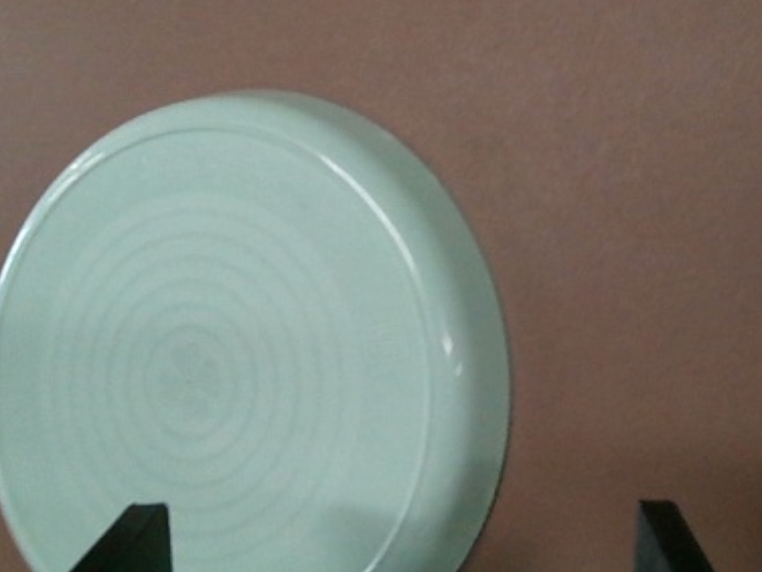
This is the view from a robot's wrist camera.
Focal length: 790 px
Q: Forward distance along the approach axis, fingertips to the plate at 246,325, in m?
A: About 0.062 meters
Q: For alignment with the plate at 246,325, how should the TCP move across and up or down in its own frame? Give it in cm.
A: Left 4.9 centimeters / up 2.7 centimeters
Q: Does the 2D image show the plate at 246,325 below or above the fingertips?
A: Above
